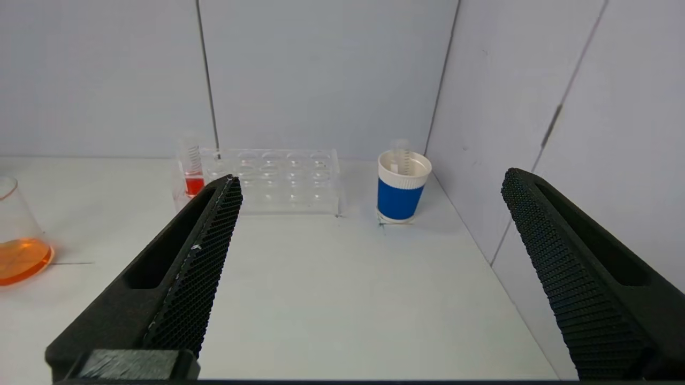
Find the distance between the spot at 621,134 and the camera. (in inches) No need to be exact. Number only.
11

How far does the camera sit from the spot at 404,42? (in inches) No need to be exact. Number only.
22

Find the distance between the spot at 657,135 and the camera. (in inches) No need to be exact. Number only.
10

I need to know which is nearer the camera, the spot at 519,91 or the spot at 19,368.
spot at 19,368

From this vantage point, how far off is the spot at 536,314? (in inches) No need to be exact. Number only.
15

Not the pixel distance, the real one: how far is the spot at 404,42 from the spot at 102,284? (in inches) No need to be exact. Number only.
21

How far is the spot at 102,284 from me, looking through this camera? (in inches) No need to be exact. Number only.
16

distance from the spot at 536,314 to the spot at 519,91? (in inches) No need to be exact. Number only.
10

